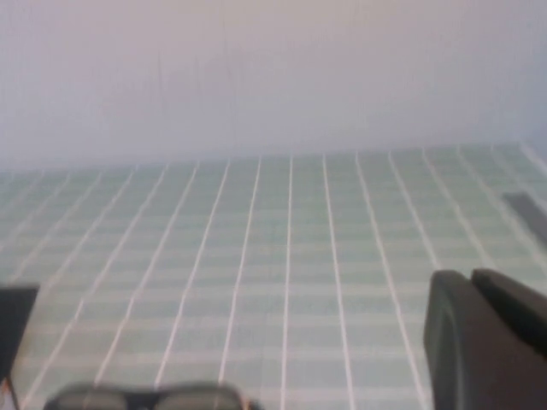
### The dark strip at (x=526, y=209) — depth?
Looks like 23.5 inches.

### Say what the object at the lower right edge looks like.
a dark, rounded gripper finger

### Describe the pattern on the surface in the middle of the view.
pale parallel lines, like a grid

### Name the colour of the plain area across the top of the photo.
pale greyish lavender

